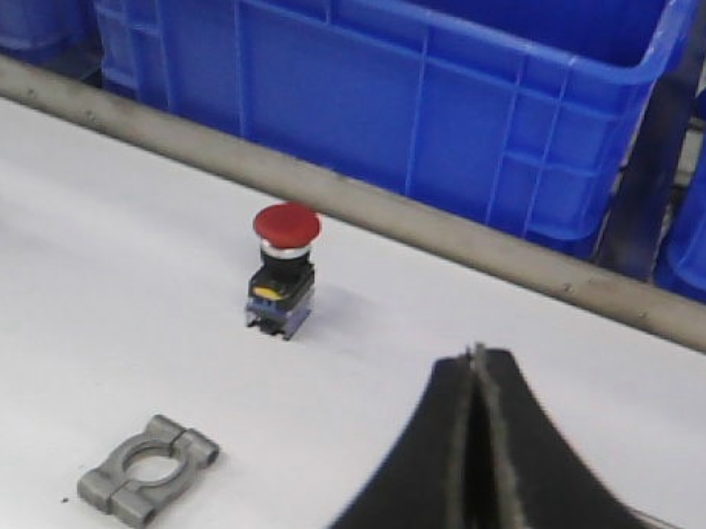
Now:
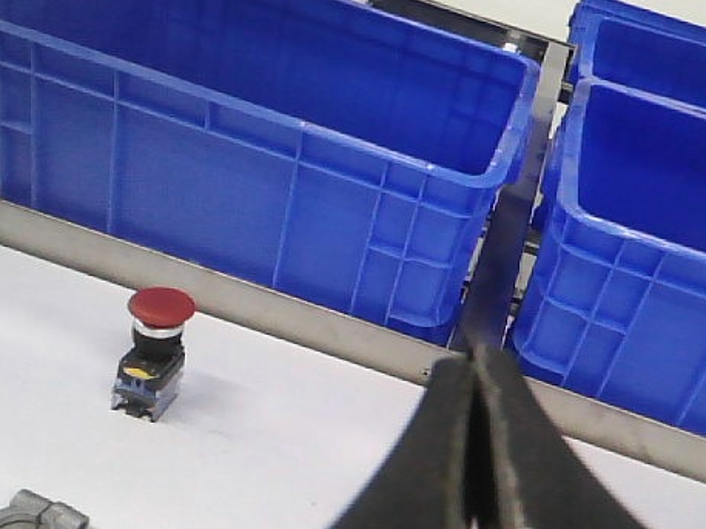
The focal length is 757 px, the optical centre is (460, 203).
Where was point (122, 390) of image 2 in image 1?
[254, 309]
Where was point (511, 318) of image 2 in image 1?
[664, 229]
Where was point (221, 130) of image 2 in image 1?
[343, 24]
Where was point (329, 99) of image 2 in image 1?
out of view
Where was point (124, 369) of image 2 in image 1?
[254, 289]
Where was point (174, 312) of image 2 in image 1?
[300, 232]
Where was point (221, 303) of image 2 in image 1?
[354, 210]
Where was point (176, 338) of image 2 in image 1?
[303, 258]
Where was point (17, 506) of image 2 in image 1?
[151, 433]
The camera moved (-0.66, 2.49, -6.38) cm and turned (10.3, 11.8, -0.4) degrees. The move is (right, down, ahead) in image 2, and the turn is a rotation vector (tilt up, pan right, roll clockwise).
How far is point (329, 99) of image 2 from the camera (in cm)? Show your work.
Same point in image 1: out of view, so can't triangulate
Depth: about 84.4 cm
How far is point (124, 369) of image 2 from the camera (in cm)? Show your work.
Same point in image 1: (254, 289)
Lens distortion: small
Without the rotation = (254, 289) rotated by (-10.3, -11.8, 0.4) degrees = (60, 443)
Shift in y = 443 - 369 = 74 px
Pixels from centre = 443 - 203 = 240 px
Depth = (focal length * move down - pixels from centre * move ahead) / shift = (757 * 2.49 - 240 * (-6.38)) / 74 = (1884.93 - (-1531.2)) / 74 = 3416.13 / 74 = 46.2 cm
